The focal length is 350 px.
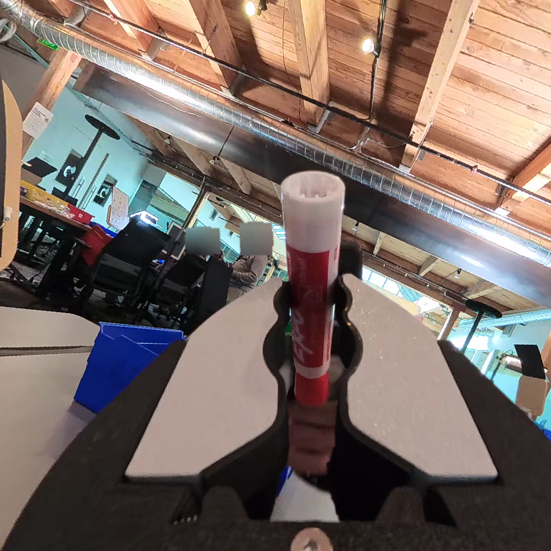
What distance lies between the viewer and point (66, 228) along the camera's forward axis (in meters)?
3.205

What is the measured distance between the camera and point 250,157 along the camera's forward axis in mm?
4933

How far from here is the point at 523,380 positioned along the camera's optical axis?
217.4cm

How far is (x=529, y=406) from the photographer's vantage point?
6.767 feet

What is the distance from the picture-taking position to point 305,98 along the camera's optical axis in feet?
12.138

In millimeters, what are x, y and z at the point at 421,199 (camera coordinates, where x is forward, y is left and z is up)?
(3830, -1662, 826)

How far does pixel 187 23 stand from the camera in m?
4.690

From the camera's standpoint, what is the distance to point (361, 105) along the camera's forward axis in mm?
4203

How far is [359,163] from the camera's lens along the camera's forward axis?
4.007 m

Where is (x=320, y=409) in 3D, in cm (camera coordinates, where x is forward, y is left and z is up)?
(23.3, -3.4, -9.4)

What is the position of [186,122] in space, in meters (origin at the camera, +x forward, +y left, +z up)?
(5.189, 1.127, 2.038)

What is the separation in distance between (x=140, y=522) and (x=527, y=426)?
7.3 cm

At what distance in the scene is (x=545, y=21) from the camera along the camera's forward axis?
7.685ft
